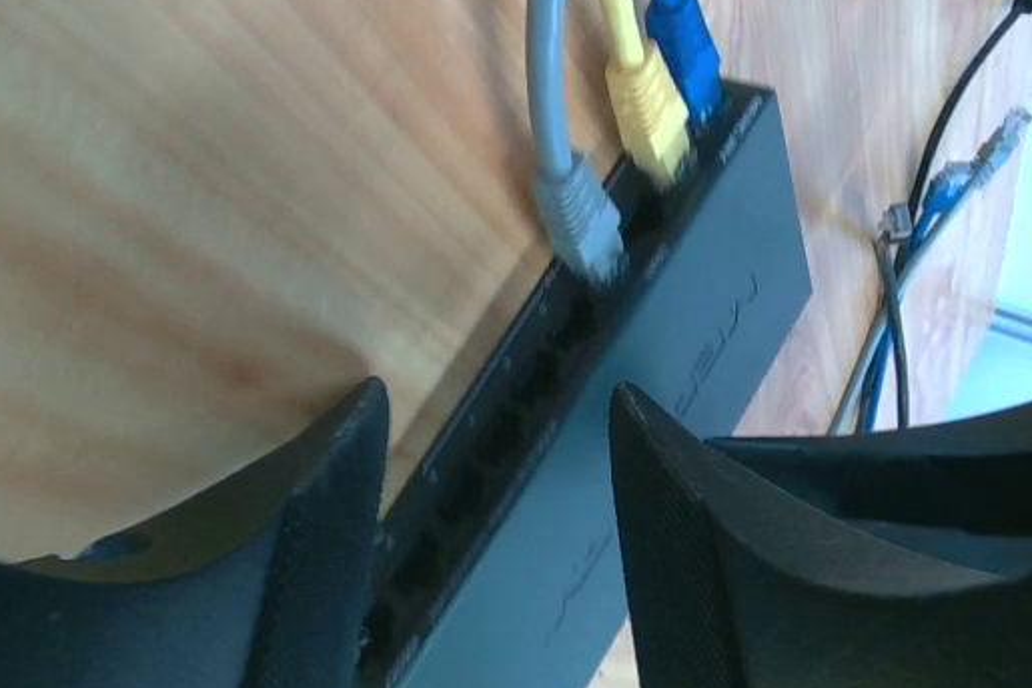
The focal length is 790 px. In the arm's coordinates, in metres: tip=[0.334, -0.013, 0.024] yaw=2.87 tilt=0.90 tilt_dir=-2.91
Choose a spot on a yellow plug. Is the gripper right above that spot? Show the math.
Yellow plug: at (652, 113)
Going straight down, the gripper lands at: (429, 372)
Offset right in the image ~ 0.045 m
Offset up in the image ~ 0.049 m
Image right, in the arm's axes = (cos(yaw), sin(yaw)) = (cos(2.87), sin(2.87)) = (-0.963, 0.268)
Image up, in the arm's axes = (-sin(yaw), cos(yaw)) = (-0.268, -0.963)
Move = offset right * image right + offset up * image up = 0.045 * (-0.963, 0.268) + 0.049 * (-0.268, -0.963) = (-0.056, -0.035) m
Goal = tip + move = (0.334, -0.013) + (-0.056, -0.035) = (0.278, -0.048) m
Distance to move = sqrt((-0.056)**2 + (-0.035)**2) = 0.066 m
Lined up (within 0.02 m)? 0.066 >= 0.02, so no
